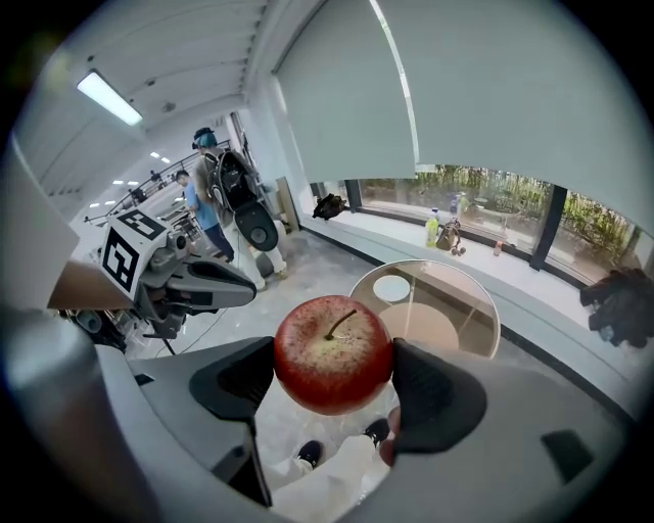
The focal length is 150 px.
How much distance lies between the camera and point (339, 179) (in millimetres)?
1741

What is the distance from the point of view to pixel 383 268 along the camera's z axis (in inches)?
32.44

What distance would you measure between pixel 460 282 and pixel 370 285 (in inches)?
17.43

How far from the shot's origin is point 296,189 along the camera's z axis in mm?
2459

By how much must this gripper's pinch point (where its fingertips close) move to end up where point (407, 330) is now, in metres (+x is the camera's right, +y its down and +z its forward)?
(0.300, 0.202, 0.409)

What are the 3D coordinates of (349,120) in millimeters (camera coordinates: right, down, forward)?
(194, -1323, 1123)

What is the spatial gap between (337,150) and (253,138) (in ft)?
9.31

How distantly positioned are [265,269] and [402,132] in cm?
200.1

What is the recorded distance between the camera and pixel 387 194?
60.49 inches

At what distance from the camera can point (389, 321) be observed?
22.30 inches

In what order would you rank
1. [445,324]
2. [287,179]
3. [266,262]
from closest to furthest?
[445,324] < [266,262] < [287,179]

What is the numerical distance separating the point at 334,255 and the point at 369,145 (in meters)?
1.32

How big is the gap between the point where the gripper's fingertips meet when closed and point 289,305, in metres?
1.48

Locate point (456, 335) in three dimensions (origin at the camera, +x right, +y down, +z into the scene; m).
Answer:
(0.462, 0.266, 0.435)

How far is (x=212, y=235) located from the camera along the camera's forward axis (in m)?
1.89

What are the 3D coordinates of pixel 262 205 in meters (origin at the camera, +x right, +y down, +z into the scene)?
(-0.626, -0.531, 1.330)

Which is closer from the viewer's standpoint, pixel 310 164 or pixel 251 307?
pixel 251 307

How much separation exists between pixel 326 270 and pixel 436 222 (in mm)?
1250

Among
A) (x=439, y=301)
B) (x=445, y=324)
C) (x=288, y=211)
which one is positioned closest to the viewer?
(x=445, y=324)

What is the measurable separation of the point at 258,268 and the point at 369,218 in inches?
58.30

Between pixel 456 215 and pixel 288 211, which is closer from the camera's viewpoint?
pixel 456 215

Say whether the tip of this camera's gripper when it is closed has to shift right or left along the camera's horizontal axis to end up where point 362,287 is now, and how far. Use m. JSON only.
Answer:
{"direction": "right", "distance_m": 0.171}

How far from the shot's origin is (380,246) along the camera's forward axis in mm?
1402

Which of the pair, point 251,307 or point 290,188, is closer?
point 251,307

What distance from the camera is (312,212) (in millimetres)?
2487

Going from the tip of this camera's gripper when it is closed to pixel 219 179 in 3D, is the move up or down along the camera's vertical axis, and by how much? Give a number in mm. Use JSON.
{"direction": "up", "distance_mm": 717}

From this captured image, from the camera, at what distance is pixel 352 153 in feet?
4.46
